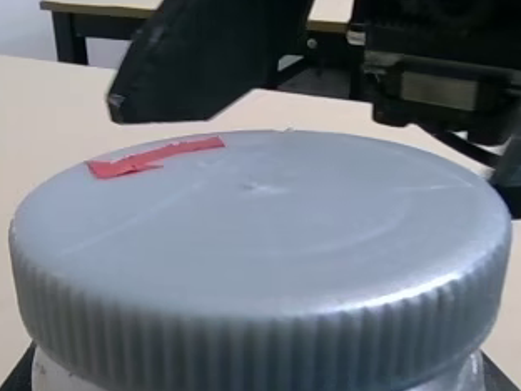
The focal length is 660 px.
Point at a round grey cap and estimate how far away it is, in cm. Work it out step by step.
Position in the image: (266, 273)
Opposite edges: (14, 273), (503, 273)
Apparent span = 503 - 14 = 489 px
Real span ≈ 5.3 cm
Distance = focal length * real span / apparent span = 660 * 5.3 / 489 = 7.2 cm
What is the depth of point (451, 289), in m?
0.06
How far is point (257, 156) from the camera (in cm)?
9.5
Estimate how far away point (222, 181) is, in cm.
8.7
